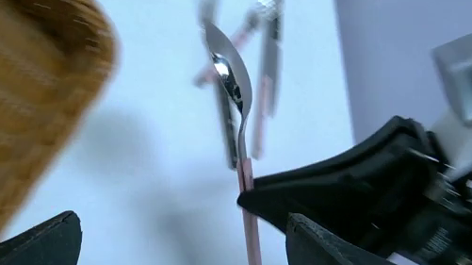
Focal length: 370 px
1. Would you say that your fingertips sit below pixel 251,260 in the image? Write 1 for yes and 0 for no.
0
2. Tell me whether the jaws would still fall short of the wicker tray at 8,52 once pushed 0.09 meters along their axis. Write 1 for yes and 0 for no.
1
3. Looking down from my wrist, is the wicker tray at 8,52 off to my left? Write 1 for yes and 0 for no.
1
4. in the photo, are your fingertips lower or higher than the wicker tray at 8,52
lower
